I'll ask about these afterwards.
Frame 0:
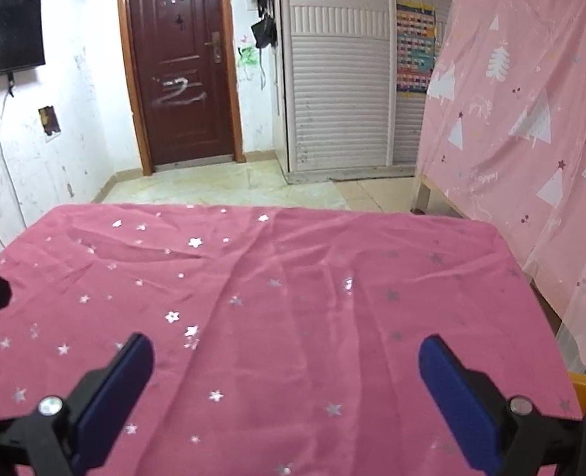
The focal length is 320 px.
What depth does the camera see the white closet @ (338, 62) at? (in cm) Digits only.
185.9
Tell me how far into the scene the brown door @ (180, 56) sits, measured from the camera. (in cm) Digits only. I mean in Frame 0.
223.4
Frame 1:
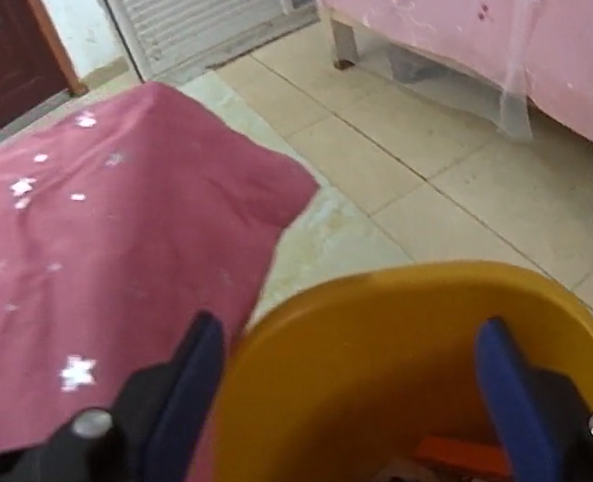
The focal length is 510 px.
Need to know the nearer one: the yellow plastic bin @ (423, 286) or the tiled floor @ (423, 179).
yellow plastic bin
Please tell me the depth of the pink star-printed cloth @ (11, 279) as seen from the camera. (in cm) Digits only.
21.2
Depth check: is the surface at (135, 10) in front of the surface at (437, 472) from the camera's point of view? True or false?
false
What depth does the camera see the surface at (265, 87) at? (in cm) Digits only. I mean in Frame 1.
192.6
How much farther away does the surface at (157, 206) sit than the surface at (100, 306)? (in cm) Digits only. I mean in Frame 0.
13.9
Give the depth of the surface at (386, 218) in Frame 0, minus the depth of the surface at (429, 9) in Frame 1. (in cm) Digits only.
-87.6
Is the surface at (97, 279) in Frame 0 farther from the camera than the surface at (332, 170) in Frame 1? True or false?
false
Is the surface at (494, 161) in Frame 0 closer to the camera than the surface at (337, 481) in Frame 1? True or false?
false
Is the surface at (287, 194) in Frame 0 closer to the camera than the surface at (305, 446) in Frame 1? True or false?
false
